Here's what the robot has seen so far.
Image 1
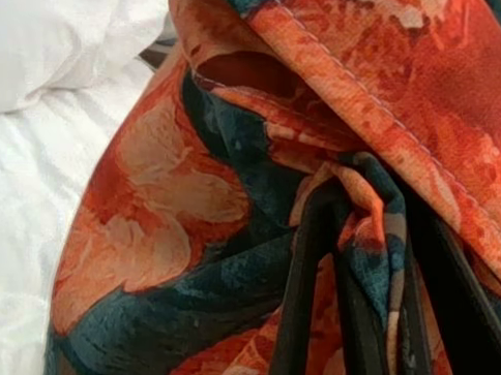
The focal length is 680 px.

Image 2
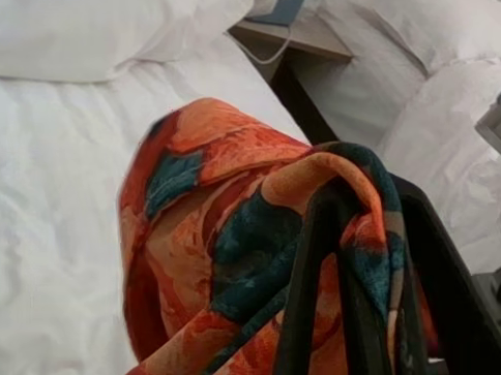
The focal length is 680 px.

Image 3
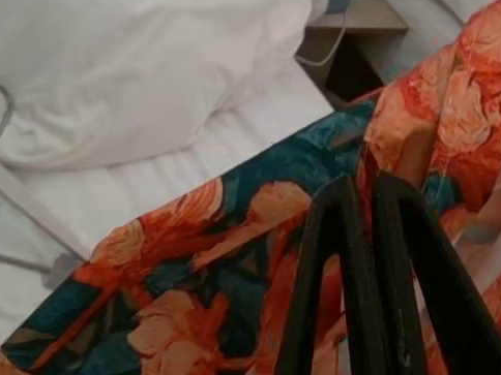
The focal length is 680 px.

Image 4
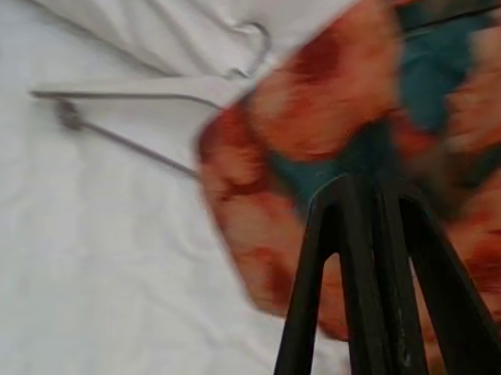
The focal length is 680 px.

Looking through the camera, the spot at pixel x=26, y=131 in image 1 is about 36.3 in away.
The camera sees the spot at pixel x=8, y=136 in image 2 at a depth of 30.4 in.
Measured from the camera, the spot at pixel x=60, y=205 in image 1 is 31.8 in away.
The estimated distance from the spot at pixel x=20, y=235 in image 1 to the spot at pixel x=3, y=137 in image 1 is 8.1 in.
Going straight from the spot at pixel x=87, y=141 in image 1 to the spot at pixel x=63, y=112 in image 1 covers 3.0 in.
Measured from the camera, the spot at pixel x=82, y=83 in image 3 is 38.7 in away.
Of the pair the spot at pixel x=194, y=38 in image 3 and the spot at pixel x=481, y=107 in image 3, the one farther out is the spot at pixel x=194, y=38 in image 3.
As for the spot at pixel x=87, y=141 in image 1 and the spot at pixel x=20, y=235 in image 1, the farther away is the spot at pixel x=87, y=141 in image 1.
